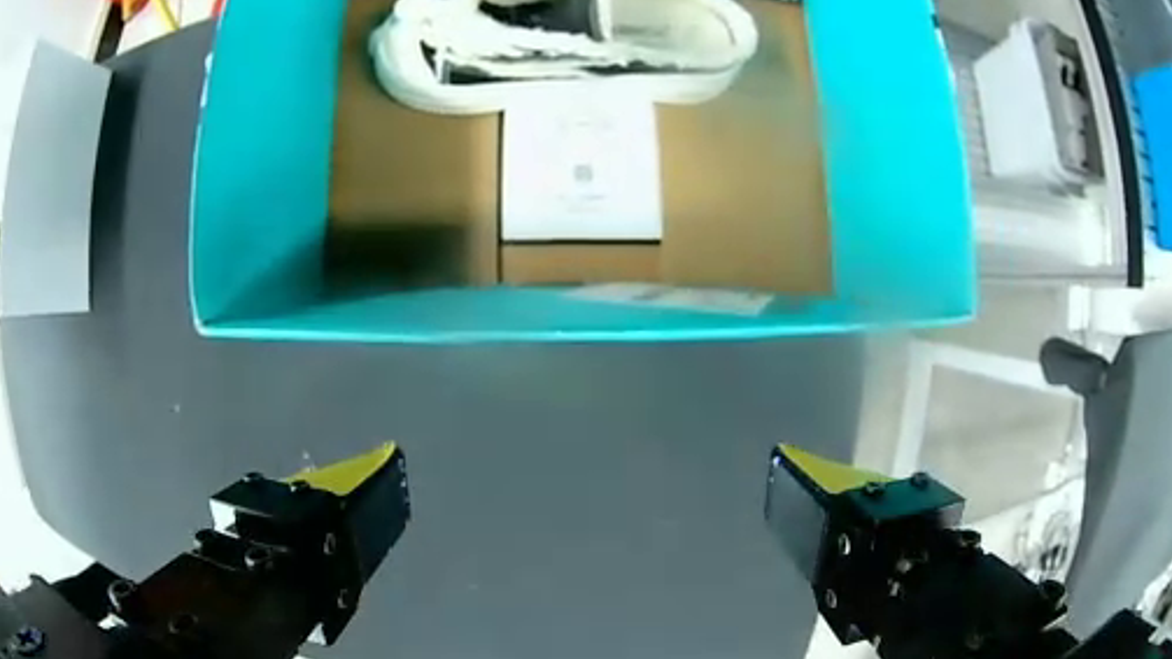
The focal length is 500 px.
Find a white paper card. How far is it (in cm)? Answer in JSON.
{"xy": [581, 171], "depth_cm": 34.9}
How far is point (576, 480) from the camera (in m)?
0.352
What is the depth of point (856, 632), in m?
0.064
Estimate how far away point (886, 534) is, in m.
0.064
